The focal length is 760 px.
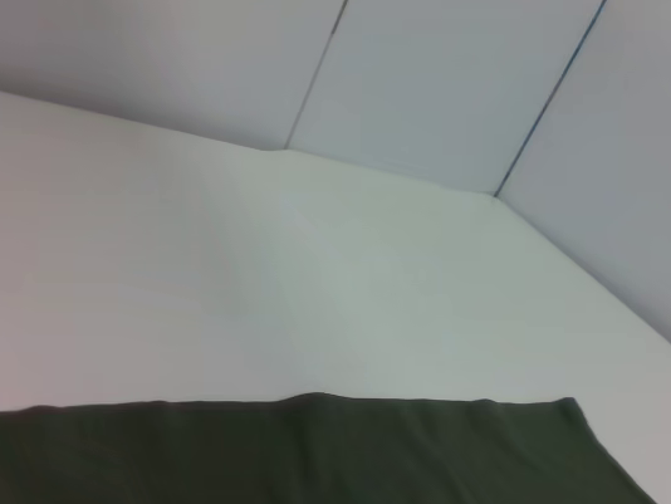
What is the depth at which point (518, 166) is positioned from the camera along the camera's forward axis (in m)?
1.192

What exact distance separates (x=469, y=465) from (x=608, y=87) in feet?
2.371

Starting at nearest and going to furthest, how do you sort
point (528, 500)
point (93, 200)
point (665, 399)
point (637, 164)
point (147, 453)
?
1. point (147, 453)
2. point (528, 500)
3. point (93, 200)
4. point (665, 399)
5. point (637, 164)

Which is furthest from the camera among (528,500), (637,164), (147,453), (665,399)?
(637,164)

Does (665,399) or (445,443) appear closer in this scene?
(445,443)

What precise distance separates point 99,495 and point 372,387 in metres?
0.245

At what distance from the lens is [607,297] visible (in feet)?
3.328

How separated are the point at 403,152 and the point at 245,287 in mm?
501

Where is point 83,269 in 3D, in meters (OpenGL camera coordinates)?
(-0.183, -0.013, -0.564)

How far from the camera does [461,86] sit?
1.065 m

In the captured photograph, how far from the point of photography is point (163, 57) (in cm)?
83.9

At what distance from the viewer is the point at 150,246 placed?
630 mm

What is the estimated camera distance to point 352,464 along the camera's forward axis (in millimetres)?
492

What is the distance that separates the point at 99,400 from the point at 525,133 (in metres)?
0.885

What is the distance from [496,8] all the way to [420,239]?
1.146 feet

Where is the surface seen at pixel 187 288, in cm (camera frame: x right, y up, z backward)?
(-11.5, -2.9, -60.0)

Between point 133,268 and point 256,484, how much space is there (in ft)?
0.729

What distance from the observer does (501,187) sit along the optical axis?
121.2 centimetres

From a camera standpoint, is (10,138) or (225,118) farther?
(225,118)

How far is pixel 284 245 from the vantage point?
28.99 inches

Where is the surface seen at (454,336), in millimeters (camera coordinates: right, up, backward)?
(112, -80, -722)

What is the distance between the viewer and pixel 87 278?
556 millimetres
